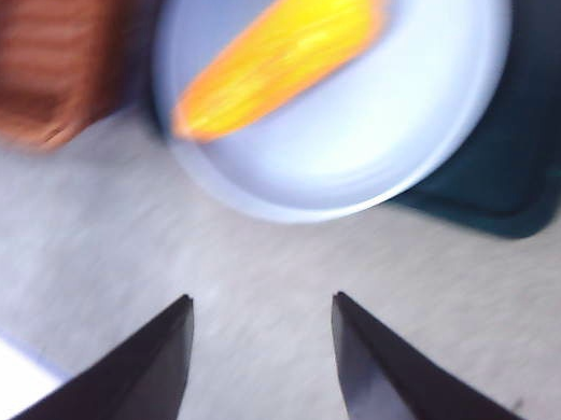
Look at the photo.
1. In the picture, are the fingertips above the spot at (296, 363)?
yes
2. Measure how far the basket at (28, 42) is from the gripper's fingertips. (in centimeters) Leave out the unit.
39.3
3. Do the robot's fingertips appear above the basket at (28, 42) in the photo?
no
